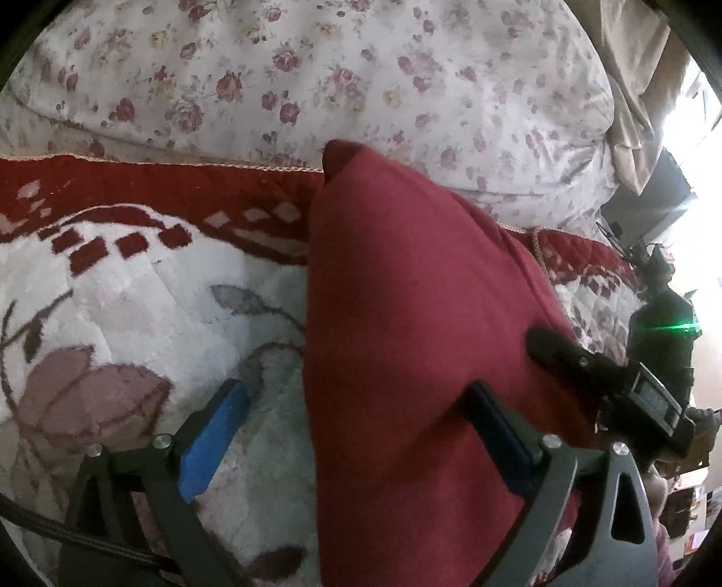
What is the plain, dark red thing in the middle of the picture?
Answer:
a piece of folded cloth
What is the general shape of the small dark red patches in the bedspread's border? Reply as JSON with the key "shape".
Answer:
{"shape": "four-sided, like diamonds or squares"}
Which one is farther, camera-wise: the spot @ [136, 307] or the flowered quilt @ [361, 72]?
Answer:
The flowered quilt
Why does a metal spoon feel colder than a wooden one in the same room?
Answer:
Metal conducts heat away from your hand faster than wood does.
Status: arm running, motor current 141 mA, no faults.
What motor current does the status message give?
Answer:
141 mA
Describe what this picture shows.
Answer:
A plain dark red cloth is seen near black gripper fingers, in front of a patterned bedspread and a white fabric with small flowers.
